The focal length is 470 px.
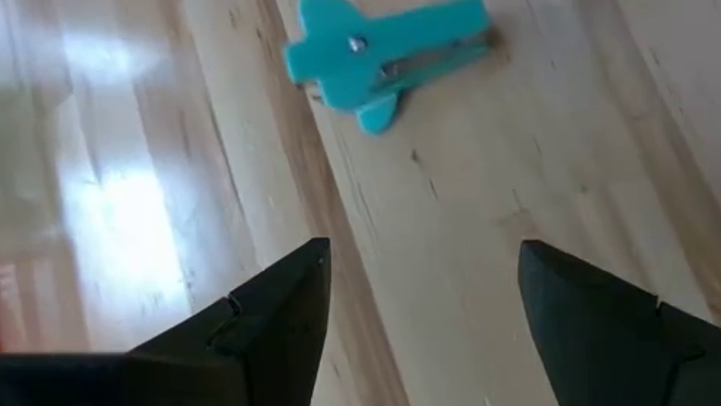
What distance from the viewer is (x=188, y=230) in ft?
0.679

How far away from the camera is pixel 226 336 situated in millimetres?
64

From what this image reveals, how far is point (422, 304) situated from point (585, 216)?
0.057 m

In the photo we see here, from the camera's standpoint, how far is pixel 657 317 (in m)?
0.068

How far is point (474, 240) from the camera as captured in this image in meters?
0.143

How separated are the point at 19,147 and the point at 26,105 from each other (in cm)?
2.5

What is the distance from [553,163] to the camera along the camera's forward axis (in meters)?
0.131

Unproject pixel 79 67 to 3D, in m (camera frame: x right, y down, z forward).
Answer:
(-0.145, -0.070, 0.247)

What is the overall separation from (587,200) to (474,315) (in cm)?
4.8

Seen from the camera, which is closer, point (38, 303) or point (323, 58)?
point (323, 58)

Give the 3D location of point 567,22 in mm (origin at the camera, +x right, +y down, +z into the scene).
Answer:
(59, -51, 128)

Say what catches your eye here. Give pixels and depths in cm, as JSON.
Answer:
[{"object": "remover", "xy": [381, 45], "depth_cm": 12.2}]

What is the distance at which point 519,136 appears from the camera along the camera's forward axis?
13.5 cm

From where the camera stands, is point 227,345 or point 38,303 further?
point 38,303

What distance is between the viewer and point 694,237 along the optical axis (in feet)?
0.374

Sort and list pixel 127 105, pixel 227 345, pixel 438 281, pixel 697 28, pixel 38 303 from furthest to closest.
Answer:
1. pixel 38 303
2. pixel 127 105
3. pixel 438 281
4. pixel 697 28
5. pixel 227 345

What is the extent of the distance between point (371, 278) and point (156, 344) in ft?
0.340

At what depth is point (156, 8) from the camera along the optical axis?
21.5 cm
